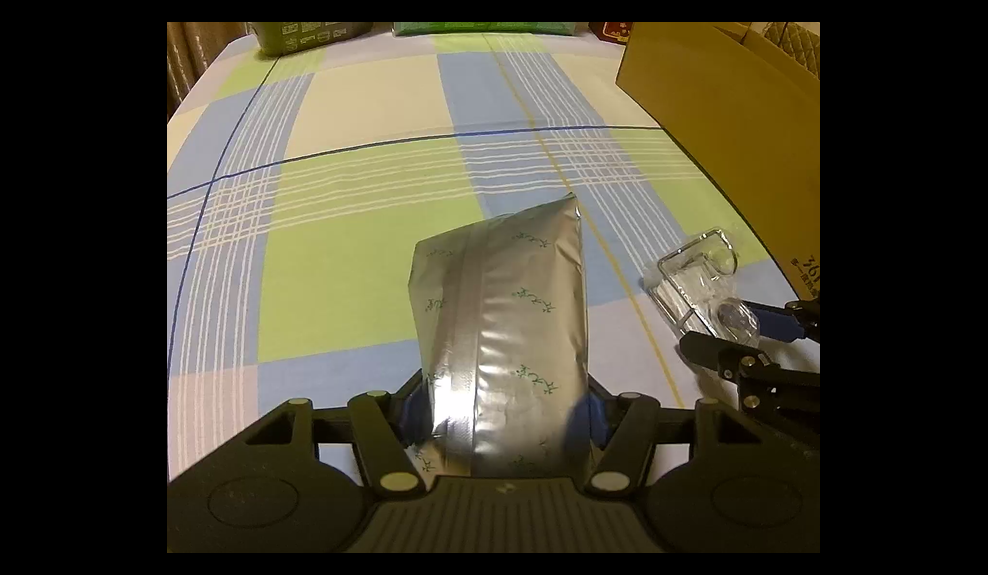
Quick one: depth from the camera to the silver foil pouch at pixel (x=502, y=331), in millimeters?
It's about 121 mm away.
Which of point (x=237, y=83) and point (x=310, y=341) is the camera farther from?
Point (x=237, y=83) is more distant.
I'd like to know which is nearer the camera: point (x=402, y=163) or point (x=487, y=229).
Looks like point (x=487, y=229).
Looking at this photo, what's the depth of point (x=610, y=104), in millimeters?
I'd estimate 343 mm.
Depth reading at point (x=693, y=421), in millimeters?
The depth is 78 mm.
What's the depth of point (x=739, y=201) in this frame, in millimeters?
Point (x=739, y=201) sits about 262 mm away.
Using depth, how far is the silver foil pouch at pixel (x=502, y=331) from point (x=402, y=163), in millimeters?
The distance is about 190 mm.
